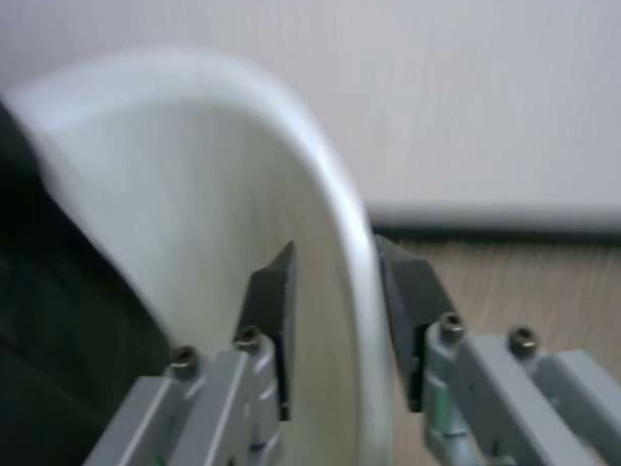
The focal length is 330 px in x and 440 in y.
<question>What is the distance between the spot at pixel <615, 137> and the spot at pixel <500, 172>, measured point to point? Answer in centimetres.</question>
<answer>11.8 centimetres</answer>
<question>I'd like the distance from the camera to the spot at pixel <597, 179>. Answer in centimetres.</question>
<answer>40.0 centimetres</answer>
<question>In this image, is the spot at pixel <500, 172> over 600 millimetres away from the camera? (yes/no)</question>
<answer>no</answer>
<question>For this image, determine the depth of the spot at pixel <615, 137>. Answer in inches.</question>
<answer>14.5 inches</answer>
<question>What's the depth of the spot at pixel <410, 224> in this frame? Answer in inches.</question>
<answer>18.0 inches</answer>
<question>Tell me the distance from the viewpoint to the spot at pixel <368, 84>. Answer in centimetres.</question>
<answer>35.3 centimetres</answer>
